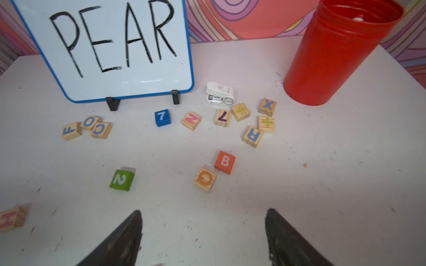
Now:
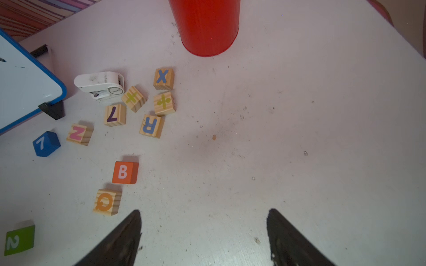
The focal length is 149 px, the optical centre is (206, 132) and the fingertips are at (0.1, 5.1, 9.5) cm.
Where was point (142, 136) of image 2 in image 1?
[241, 141]
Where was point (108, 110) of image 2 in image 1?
[220, 112]
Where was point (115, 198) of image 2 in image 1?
[214, 179]
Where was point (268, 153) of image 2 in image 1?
[355, 196]
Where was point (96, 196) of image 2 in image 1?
[198, 170]
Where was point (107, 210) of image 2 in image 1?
[207, 186]
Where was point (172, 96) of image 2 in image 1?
[274, 120]
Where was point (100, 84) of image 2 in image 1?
[224, 92]
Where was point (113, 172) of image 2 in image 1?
[217, 158]
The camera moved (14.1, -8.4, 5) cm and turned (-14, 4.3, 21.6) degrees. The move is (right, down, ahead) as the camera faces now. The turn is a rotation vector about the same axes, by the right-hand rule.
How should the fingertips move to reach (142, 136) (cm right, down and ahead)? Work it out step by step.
In image 1: (241, 141)
Lens distortion: small
Without the rotation = (241, 141) rotated by (14, -4.3, -21.6) degrees = (224, 94)
Parallax in x = 224 - 142 = 82 px
Pixels from centre = 224 - 206 = 18 px
Depth = (focal length × move right - pixels from centre × move ahead) / parallax = (149 × 14.1 - 18 × 5) / 82 = (2100.9 - 90) / 82 = 2010.9 / 82 = 24.5 cm
Right of the camera ≈ -10.4 cm
Down from the camera ≈ 0.5 cm
Offset = (right, down, depth) - fingertips = (-10.4, 0.5, 24.5) - (0.1, 5.1, 9.5) = (-10.5, -4.6, 15.0) cm
Between the fingers? no
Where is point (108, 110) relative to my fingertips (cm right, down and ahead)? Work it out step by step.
In image 1: (220, 112)
Lens distortion: small
Without the rotation = (220, 112) rotated by (14, -4.3, -21.6) degrees = (194, 72)
Parallax in x = 194 - 108 = 86 px
Pixels from centre = 194 - 206 = -12 px
Depth = (focal length × move right - pixels from centre × move ahead) / parallax = (149 × 14.1 - (-12) × 5) / 86 = (2100.9 - (-60)) / 86 = 2160.9 / 86 = 25.1 cm
Right of the camera ≈ -16.4 cm
Down from the camera ≈ -3.5 cm
Offset = (right, down, depth) - fingertips = (-16.4, -3.5, 25.1) - (0.1, 5.1, 9.5) = (-16.5, -8.6, 15.6) cm
Between the fingers? no
